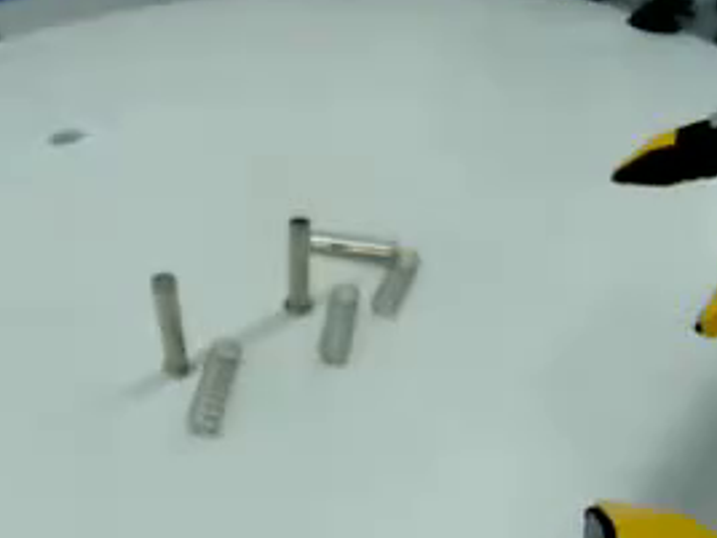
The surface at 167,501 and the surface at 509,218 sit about 317 millimeters from each other.
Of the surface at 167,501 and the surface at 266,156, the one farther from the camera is the surface at 266,156.
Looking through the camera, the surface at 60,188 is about 415 millimeters away.
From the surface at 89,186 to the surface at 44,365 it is 201 millimeters.
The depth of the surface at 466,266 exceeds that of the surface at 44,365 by 104 millimeters.
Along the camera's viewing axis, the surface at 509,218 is 425 millimeters out.
